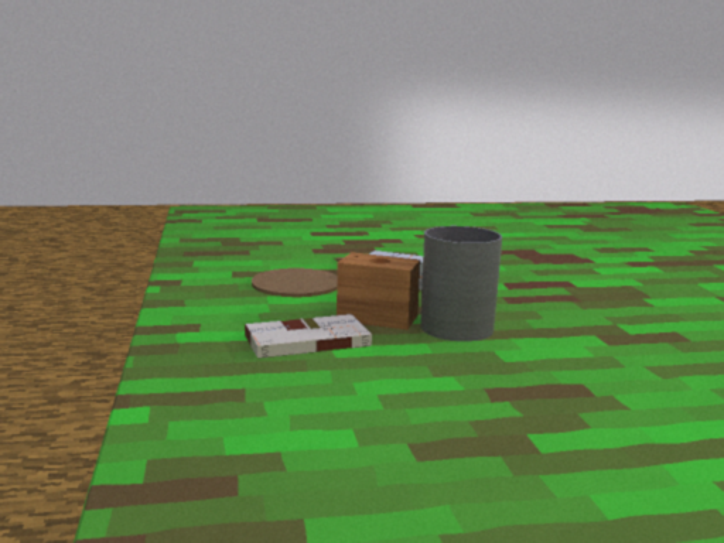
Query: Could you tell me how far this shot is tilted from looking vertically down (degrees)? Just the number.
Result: 74
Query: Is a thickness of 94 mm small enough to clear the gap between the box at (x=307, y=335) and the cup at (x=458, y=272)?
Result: No
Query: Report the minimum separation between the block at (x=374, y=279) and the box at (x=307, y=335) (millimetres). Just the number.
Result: 9
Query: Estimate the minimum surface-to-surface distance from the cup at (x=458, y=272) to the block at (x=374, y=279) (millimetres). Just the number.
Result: 7
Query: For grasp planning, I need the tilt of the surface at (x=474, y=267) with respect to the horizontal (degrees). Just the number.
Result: 90
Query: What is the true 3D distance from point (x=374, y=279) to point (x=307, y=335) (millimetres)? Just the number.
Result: 85
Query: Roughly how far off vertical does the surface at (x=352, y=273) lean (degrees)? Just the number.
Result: 0
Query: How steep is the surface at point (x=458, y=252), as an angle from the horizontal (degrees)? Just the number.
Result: 90
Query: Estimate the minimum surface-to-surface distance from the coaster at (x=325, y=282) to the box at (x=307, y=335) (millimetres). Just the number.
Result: 90
